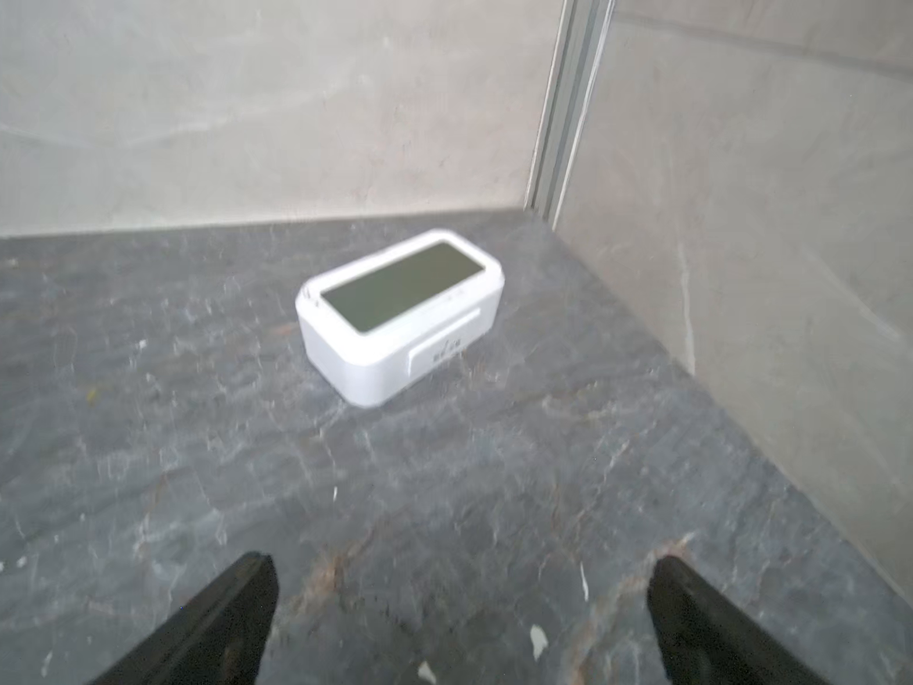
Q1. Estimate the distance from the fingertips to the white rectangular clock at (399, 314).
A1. 163 mm

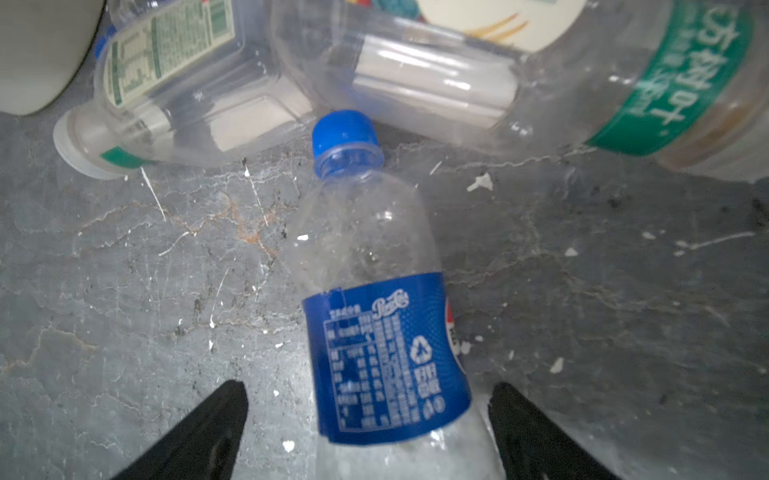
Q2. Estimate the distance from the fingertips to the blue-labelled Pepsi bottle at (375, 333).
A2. 29 mm

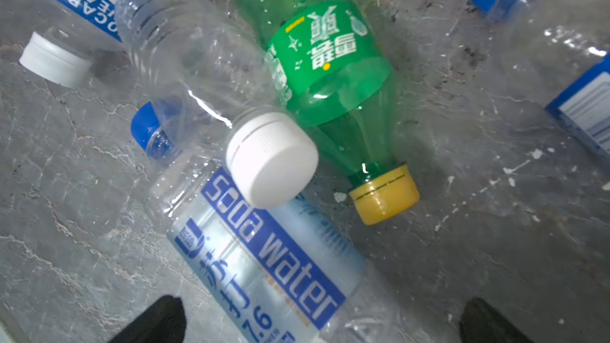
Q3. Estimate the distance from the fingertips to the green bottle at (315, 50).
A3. 95 mm

